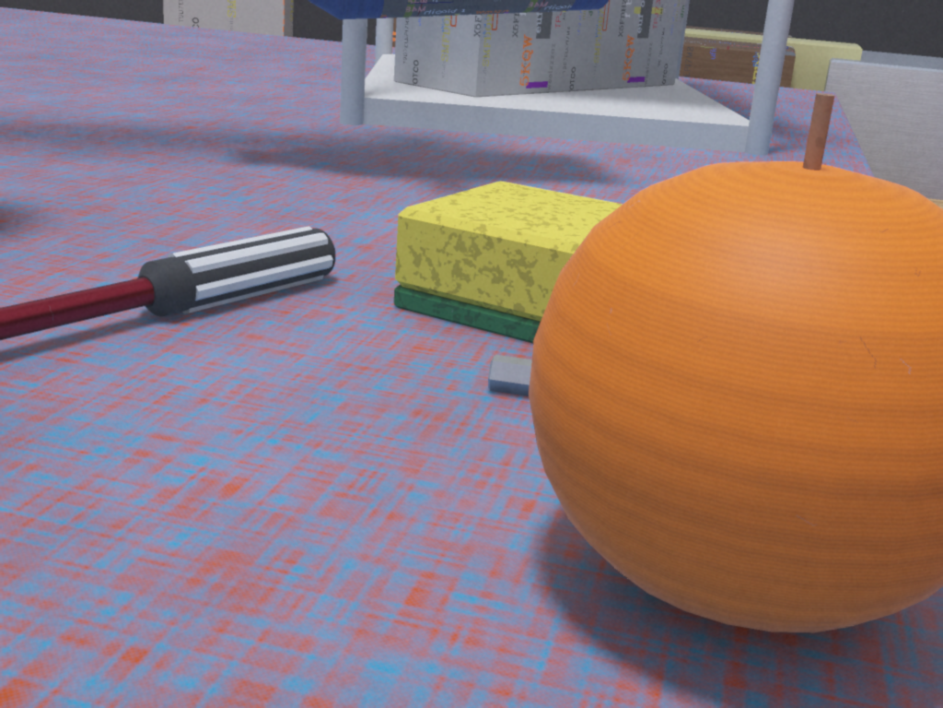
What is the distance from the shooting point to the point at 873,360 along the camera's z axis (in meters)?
0.126

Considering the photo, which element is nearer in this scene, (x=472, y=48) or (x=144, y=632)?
(x=144, y=632)

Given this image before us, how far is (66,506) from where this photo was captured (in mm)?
180

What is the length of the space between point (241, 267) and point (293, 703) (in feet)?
0.529

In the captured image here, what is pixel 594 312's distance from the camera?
143 millimetres

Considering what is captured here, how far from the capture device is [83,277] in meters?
0.296

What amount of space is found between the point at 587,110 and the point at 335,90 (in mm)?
192

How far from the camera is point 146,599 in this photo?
15.6 cm

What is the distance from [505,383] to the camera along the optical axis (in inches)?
9.36

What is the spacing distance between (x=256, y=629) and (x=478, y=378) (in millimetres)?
106

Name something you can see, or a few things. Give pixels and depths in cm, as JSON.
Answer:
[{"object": "screwdriver", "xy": [188, 281], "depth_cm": 26.6}]

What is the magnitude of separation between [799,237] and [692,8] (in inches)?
121.63

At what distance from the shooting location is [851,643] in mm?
160

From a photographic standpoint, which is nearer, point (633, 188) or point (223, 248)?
point (223, 248)

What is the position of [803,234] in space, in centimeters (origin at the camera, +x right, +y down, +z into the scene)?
(4.1, -1.5, 13.3)

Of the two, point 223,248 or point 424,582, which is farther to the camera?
point 223,248

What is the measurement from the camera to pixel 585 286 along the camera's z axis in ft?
0.484

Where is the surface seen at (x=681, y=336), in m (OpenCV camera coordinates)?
(0.026, -0.002, 0.132)
